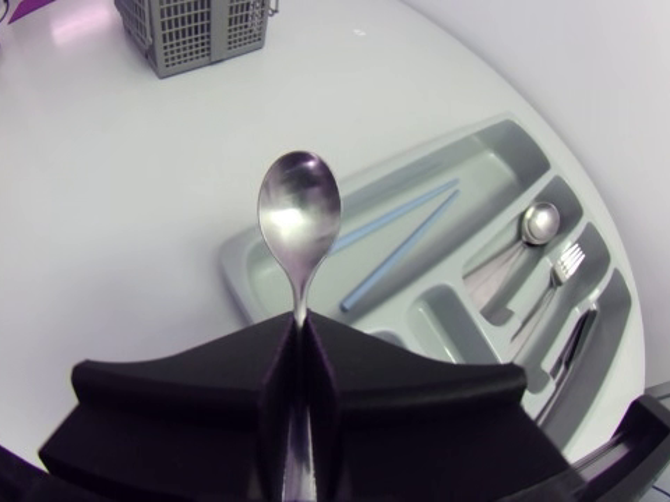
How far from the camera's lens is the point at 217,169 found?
246mm

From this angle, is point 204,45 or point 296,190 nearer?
point 296,190

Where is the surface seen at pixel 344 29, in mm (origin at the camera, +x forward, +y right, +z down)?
(413, 23, -347)

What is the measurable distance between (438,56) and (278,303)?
49.3 cm

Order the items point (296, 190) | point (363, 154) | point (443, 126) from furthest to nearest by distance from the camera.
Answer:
1. point (443, 126)
2. point (363, 154)
3. point (296, 190)

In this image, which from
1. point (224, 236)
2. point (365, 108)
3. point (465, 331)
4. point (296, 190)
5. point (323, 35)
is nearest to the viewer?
point (296, 190)

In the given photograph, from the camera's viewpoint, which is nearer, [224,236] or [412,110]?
[224,236]

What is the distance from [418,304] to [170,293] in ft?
0.57

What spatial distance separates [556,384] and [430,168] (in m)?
0.24

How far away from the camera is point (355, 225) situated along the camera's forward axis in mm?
251

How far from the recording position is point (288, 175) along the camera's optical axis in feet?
0.34

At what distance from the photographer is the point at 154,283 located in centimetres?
19.5

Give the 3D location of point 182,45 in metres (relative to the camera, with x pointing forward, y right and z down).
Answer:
(0.255, -0.157, -0.218)

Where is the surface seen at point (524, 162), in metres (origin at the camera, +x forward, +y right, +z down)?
(0.322, 0.229, -0.101)

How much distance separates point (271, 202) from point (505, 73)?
25.37 inches

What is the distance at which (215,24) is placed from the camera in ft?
0.83

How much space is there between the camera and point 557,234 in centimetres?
29.4

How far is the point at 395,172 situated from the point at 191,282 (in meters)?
0.17

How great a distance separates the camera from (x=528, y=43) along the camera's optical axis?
42.7 centimetres

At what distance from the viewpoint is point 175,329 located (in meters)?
0.19

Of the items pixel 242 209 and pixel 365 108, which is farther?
pixel 365 108

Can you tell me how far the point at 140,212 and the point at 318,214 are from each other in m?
0.18

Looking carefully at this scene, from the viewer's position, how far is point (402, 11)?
0.53m
